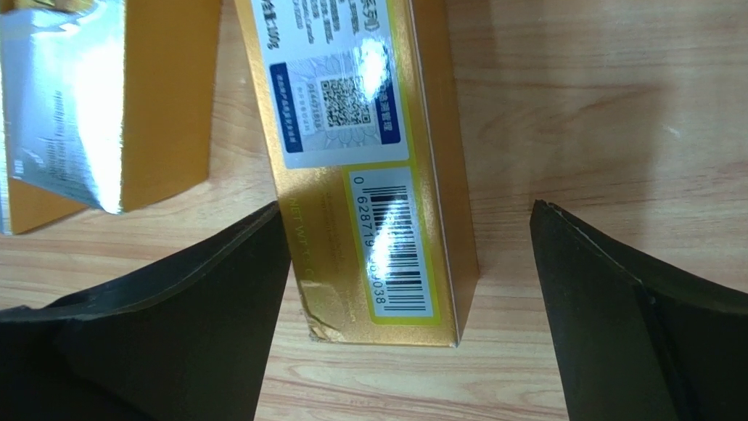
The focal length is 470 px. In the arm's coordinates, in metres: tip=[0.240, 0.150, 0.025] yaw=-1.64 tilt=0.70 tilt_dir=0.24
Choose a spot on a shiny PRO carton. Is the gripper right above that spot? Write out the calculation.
Shiny PRO carton: at (110, 26)
Spot straight below the gripper: (410, 215)
Gap right in the picture ≈ -0.082 m
Gap up in the picture ≈ 0.059 m
Picture right, in the arm's axes = (cos(yaw), sin(yaw)) = (cos(-1.64), sin(-1.64)) = (-0.069, -0.998)
Picture up, in the arm's axes = (-sin(yaw), cos(yaw)) = (0.998, -0.069)
Move = gap right × picture right + gap up × picture up = -0.082 × (-0.069, -0.998) + 0.059 × (0.998, -0.069) = (0.065, 0.078) m
Goal = tip + move = (0.240, 0.150) + (0.065, 0.078) = (0.305, 0.228) m
Distance to move = √(0.065² + 0.078²) = 0.102 m
Lined up (within 0.02 m)? 0.102 ≥ 0.02, so no
